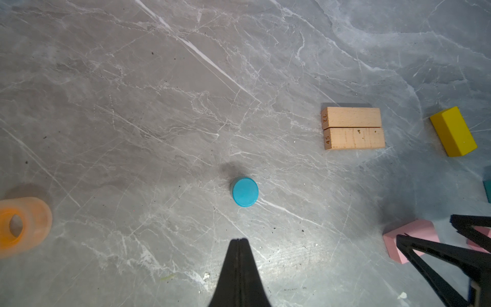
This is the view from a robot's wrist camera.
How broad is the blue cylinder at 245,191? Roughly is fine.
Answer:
0.03 meters
